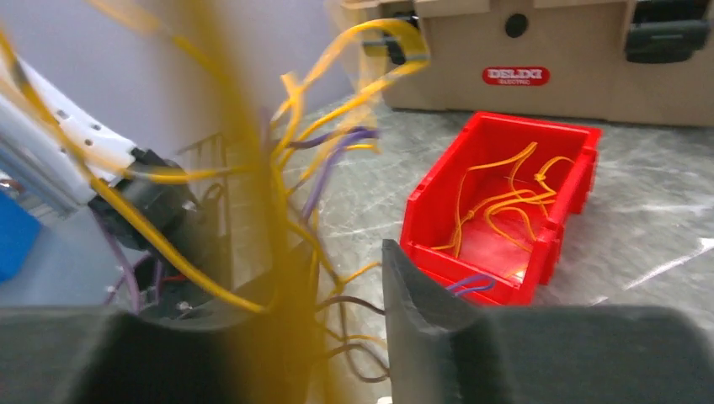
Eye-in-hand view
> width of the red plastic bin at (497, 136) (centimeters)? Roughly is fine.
12 centimeters
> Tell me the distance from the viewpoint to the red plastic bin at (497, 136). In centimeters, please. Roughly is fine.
38 centimeters
